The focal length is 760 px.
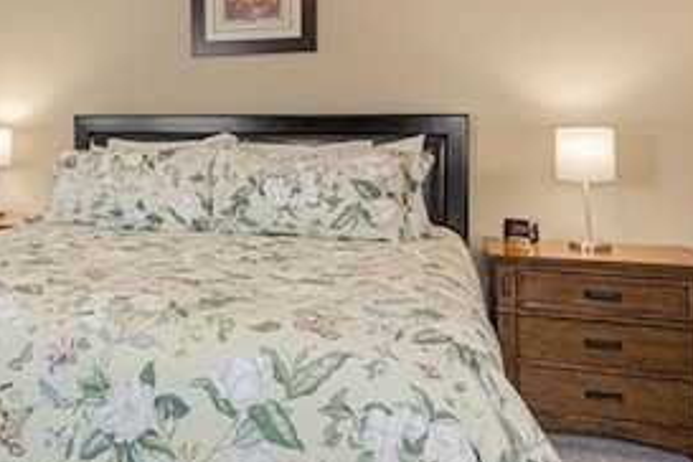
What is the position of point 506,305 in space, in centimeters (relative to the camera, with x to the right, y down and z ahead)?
(60, 28, 326)

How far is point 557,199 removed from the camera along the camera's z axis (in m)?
3.73

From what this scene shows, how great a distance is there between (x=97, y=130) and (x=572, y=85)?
7.86 feet

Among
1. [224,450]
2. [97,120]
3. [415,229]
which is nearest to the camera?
[224,450]

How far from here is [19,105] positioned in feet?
13.6

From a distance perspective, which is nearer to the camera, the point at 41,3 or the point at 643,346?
the point at 643,346

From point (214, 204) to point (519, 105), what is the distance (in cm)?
152

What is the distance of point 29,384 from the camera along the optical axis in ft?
5.59

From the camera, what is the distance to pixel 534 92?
3677mm

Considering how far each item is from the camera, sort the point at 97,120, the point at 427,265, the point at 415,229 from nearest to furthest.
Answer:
the point at 427,265 → the point at 415,229 → the point at 97,120

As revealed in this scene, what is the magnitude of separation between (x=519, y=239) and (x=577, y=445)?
0.84 meters

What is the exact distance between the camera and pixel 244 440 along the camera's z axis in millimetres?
1636

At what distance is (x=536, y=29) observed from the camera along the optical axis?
3635 mm

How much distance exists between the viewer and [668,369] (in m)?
3.21

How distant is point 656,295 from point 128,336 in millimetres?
2209

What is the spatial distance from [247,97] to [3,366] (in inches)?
95.9

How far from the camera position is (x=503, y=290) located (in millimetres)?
3267

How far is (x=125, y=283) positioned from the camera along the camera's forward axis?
2.03 metres

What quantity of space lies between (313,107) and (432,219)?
0.80 meters

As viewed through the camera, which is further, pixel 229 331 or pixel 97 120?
pixel 97 120

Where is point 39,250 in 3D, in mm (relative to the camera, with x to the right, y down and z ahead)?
(-1066, 71, 2508)

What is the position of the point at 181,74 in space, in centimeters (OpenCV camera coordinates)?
(-90, -85, 395)

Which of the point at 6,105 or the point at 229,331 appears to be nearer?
the point at 229,331
